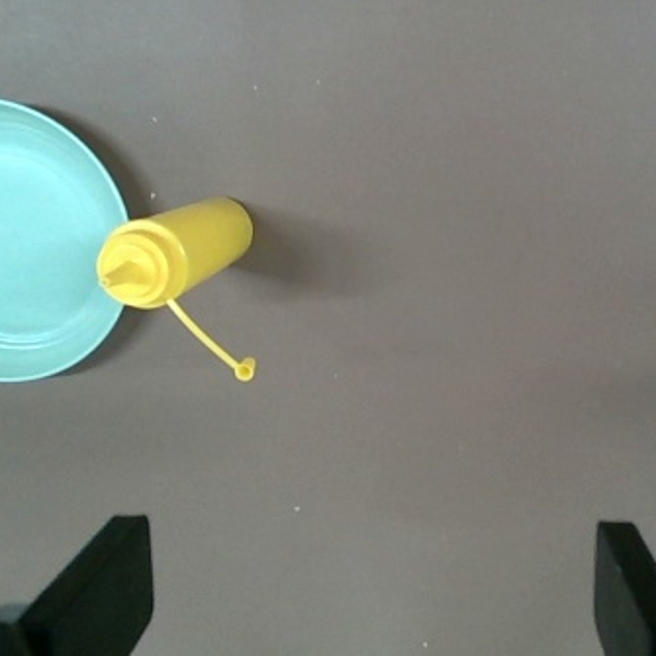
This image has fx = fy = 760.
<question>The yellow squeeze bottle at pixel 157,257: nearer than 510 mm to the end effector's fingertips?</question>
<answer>Yes.</answer>
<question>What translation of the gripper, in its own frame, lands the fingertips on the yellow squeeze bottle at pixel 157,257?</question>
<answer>Left: 125 mm, up: 36 mm and forward: 227 mm.</answer>
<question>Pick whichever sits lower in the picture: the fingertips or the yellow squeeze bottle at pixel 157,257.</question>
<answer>The fingertips.</answer>
